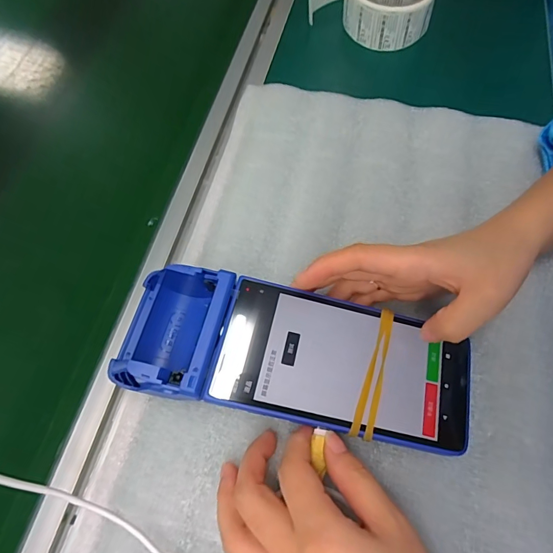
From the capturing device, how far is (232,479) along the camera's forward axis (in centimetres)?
24.2

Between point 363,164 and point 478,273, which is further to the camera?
point 363,164

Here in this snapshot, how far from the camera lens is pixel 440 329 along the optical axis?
228 millimetres

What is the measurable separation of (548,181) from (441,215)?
0.08 m

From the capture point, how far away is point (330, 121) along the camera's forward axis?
36.9 cm

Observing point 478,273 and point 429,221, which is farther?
point 429,221

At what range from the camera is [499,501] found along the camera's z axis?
234 millimetres

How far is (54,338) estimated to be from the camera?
0.95m

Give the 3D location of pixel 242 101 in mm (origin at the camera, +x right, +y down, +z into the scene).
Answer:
(-30, -168, 383)

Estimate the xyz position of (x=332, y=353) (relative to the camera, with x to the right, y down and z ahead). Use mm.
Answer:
(38, 48, 253)

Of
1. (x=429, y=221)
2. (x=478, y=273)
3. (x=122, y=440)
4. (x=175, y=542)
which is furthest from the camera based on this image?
(x=429, y=221)

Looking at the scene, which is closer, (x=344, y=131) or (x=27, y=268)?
(x=344, y=131)

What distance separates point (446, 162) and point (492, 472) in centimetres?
24.8

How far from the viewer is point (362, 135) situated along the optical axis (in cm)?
36.3

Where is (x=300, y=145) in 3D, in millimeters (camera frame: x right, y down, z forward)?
(25, -122, 362)

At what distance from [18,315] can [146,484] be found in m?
0.80

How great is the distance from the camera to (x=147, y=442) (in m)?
0.27

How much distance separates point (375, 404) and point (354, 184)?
18.9 centimetres

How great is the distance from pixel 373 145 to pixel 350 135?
0.02 meters

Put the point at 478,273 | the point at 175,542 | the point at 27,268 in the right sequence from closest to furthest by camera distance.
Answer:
the point at 478,273
the point at 175,542
the point at 27,268

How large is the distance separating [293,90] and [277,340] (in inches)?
10.21

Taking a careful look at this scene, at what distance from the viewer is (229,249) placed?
1.065ft

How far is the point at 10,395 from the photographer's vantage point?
2.881 ft
